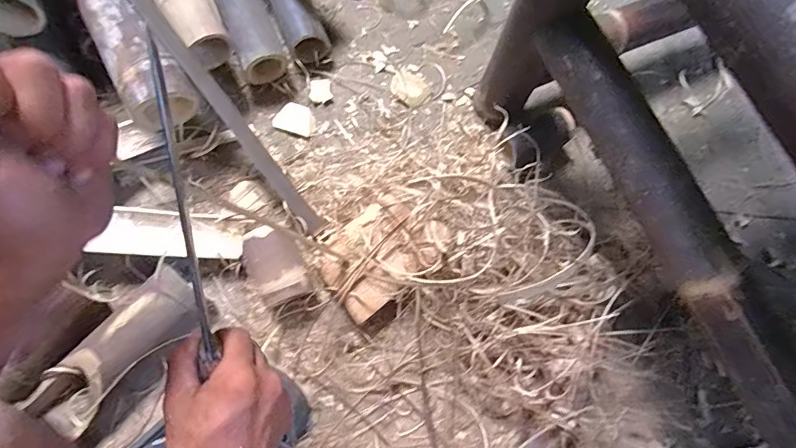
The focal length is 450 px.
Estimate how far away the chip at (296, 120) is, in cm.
67.6
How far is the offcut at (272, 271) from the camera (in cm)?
58.0
